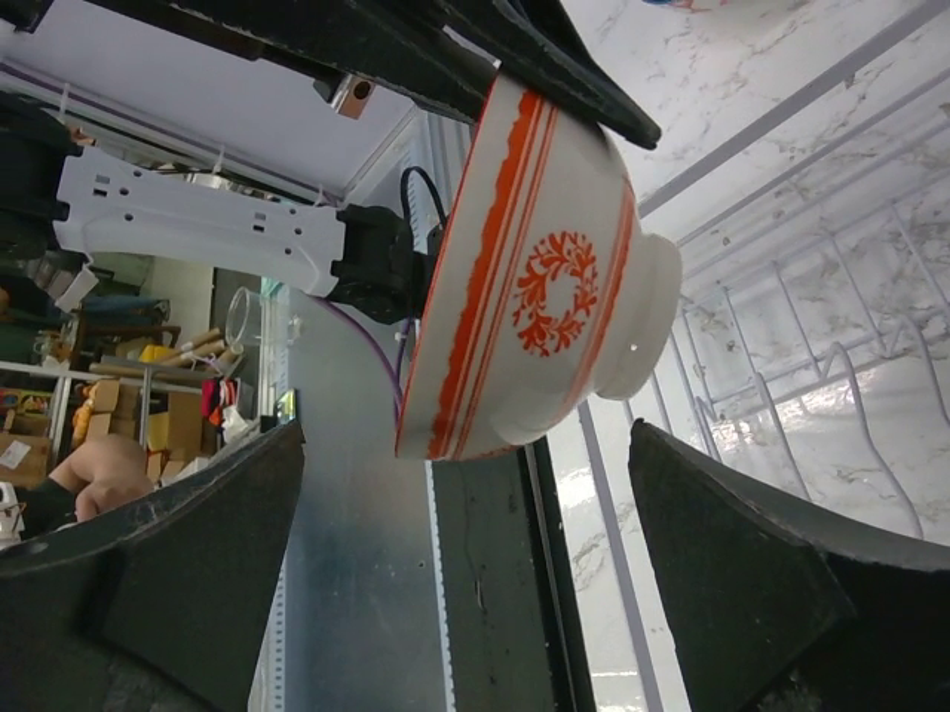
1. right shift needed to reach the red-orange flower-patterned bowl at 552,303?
Yep.
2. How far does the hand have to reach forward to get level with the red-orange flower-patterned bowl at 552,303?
~9 mm.
